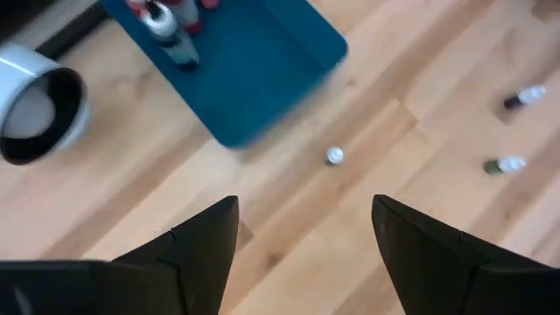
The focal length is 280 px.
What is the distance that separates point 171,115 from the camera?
375 millimetres

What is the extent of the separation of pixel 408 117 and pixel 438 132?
0.045 meters

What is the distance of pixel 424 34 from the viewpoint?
39.7 centimetres

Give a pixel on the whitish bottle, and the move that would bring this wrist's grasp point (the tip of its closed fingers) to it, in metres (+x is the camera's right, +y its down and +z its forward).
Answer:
[334, 156], offset (0.052, -0.024, 0.225)

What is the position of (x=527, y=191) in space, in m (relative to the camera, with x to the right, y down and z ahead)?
(0.322, 0.041, 0.368)

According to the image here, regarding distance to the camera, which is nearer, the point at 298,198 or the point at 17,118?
the point at 17,118

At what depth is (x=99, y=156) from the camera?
0.366 meters

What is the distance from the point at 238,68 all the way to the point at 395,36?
8.87 inches

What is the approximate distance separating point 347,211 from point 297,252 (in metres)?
0.082

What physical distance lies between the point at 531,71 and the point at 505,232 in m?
0.227

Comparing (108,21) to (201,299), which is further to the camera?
(108,21)

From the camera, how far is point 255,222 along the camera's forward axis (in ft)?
1.173

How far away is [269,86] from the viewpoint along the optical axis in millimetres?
383

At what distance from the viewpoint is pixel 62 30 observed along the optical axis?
1.234 feet

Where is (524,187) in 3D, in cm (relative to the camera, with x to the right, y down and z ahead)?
(31.9, 3.6, 36.9)

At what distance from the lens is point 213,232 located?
0.259 ft

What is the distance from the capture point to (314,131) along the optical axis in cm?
37.5

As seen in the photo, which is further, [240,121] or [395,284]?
[240,121]
